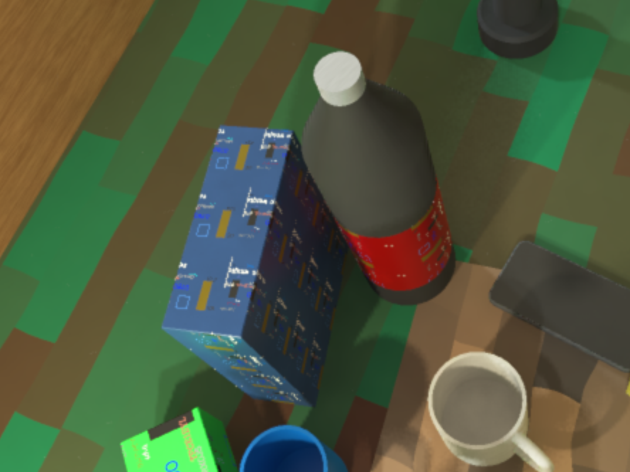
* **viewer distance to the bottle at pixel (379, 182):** 0.576 m.
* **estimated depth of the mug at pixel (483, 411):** 0.725 m.
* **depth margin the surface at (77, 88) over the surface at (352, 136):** 0.392 m.
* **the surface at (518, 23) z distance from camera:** 0.837 m.
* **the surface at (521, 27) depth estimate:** 0.840 m.
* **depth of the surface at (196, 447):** 0.716 m.
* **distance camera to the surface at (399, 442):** 0.737 m.
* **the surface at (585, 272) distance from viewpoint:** 0.748 m.
